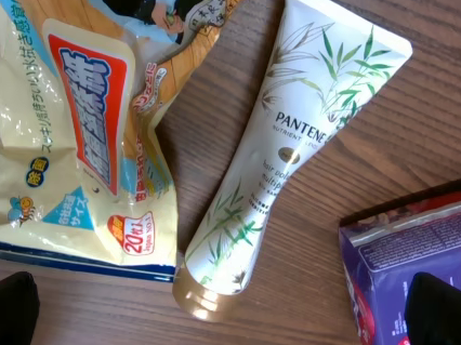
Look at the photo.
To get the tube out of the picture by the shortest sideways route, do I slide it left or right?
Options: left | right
right
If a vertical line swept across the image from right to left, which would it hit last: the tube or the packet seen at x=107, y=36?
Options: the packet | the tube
the packet
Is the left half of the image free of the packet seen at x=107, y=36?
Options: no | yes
no
